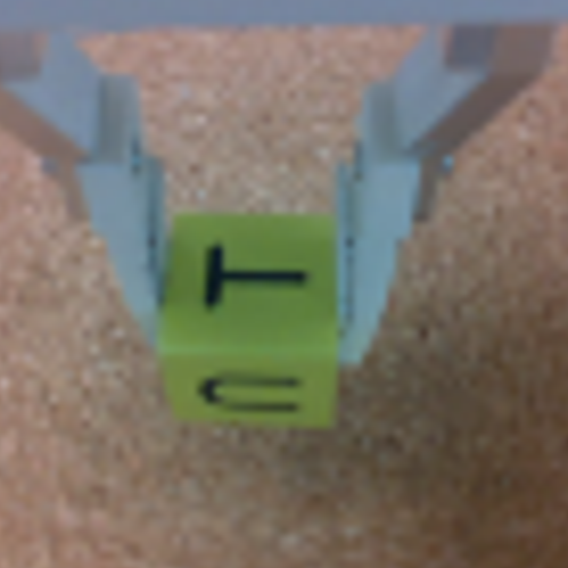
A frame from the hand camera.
[INFO] sensor-to-pixel (78, 300) distance (millimeters): 273
[INFO] the yellow block at pixel (251, 325)/pixel (539, 168) farther from lens: pixel (539, 168)
[INFO] depth of pixel (61, 374) (millimeters): 258
[INFO] nearest to cam (pixel (349, 530)|pixel (325, 193)): pixel (349, 530)
[INFO] distance camera to pixel (234, 127) (millimeters): 310
[INFO] camera range to pixel (481, 374) (millimeters): 248
